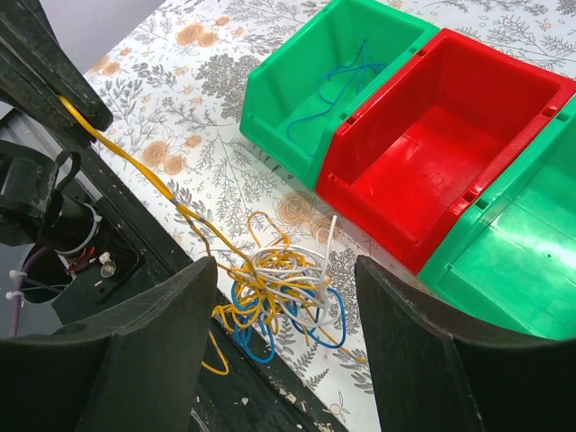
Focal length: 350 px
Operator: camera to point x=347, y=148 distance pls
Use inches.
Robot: Approximately 12.2 in
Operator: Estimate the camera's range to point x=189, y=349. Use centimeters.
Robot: Approximately 11.0 cm
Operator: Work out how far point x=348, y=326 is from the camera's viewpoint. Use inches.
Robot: Approximately 12.1 in
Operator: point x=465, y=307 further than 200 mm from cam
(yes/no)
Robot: Yes
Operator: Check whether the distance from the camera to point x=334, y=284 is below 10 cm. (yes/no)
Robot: No
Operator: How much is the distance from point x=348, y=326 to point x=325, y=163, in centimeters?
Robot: Approximately 14.5 cm
